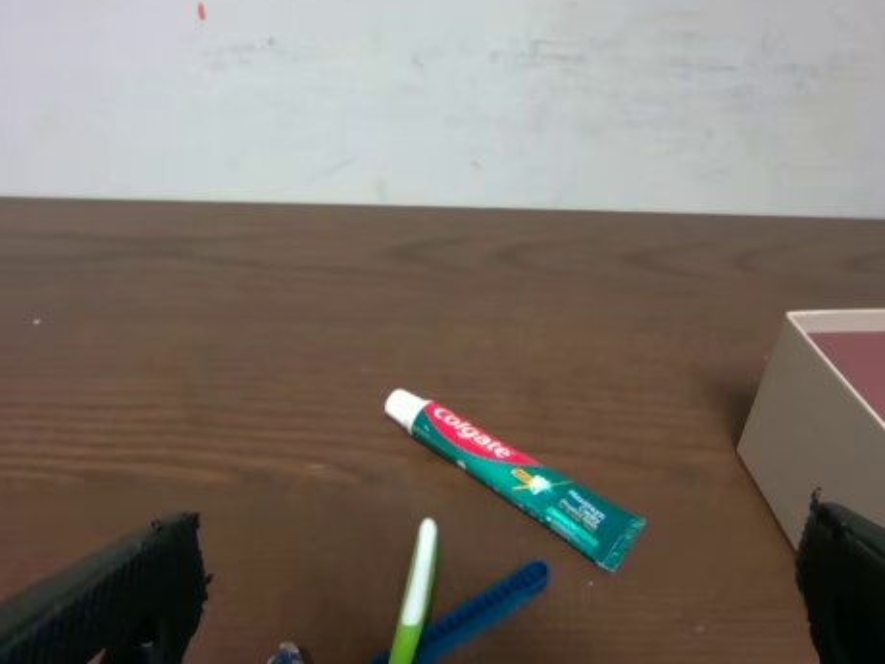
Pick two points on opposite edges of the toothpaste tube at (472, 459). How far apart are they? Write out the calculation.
Real span ~ 14.4 cm
Opposite edges: (384, 410), (629, 547)
Span in the image = sqrt((629 - 384)**2 + (547 - 410)**2) = 281 px
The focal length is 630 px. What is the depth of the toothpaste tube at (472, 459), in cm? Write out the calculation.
Distance from the camera = focal length * real span / span in the image = 630 * 14.4 / 281 = 32.3 cm
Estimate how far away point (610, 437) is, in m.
0.35
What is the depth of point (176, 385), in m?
0.37
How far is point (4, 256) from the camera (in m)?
0.49
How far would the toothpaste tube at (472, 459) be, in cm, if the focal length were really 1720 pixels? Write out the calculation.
Distance from the camera = focal length * real span / span in the image = 1720 * 14.4 / 281 = 88.1 cm
